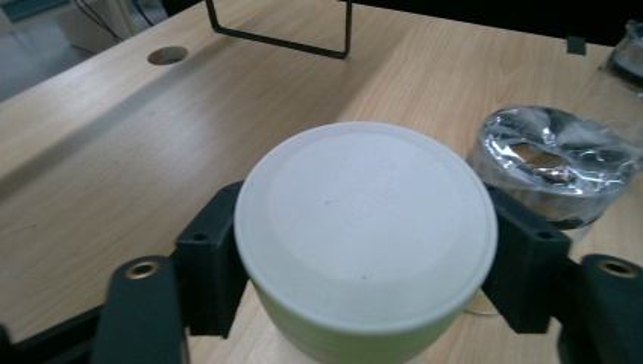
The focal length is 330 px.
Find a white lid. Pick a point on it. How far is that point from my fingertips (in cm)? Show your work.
Where the fingertips would meet: pixel (349, 204), depth ≈ 11.4 cm
White lid: pixel (364, 216), depth ≈ 7.9 cm
Forward = object depth − fingertip depth = 7.9 − 11.4 = -3.5 cm
Right of the fingertips ≈ 0.1 cm
Down from the fingertips ≈ 0.0 cm
Total distance = √(forward² + right² + down²) = √((-3.5)² + 0.1² + 0.0²) = 3.5 cm
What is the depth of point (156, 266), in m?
0.069
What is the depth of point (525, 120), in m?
0.216
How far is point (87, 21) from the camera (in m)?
1.677
